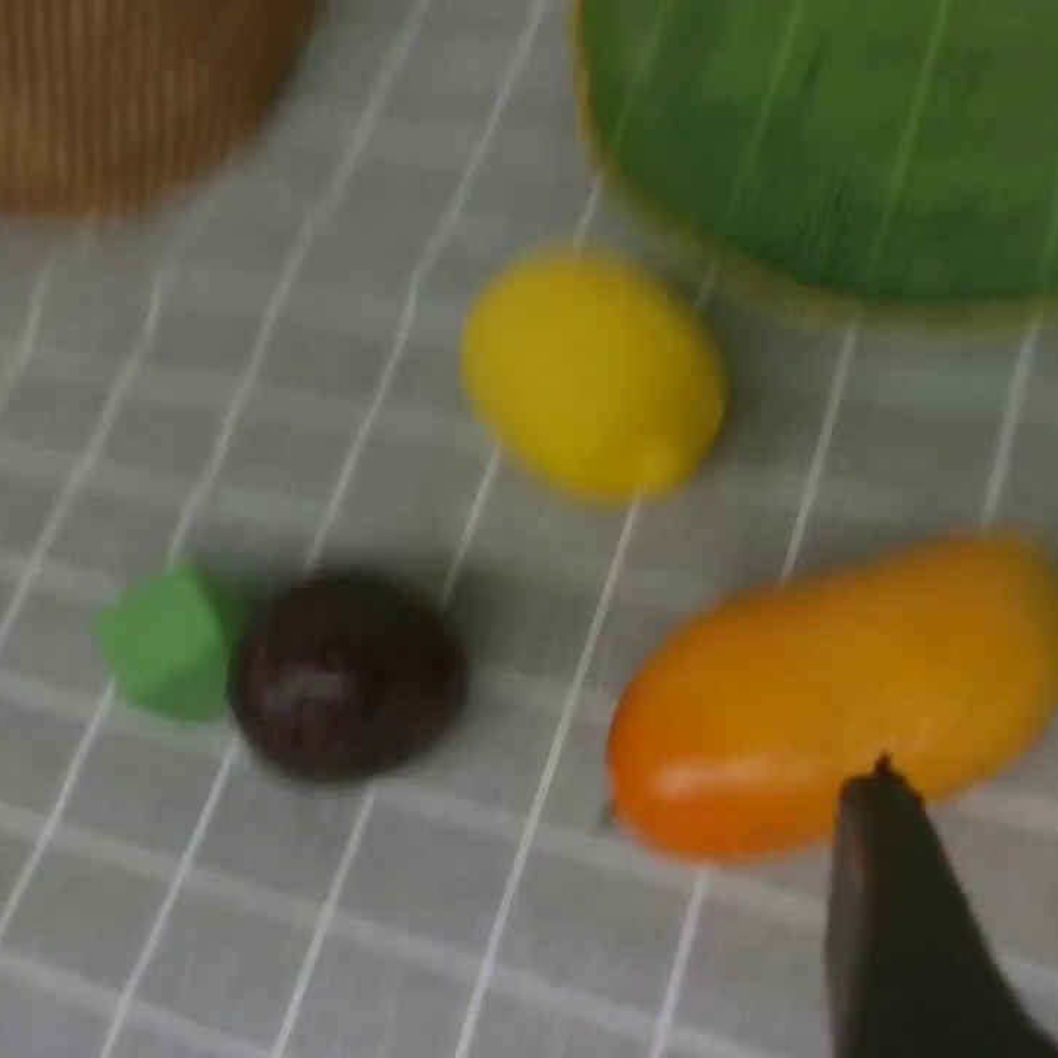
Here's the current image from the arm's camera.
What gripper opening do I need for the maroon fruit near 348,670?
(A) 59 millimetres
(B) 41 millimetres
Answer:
(A)
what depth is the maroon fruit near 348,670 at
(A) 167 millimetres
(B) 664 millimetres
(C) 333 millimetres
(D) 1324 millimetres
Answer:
(C)
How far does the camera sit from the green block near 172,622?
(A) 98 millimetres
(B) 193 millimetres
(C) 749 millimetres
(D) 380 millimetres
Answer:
(D)
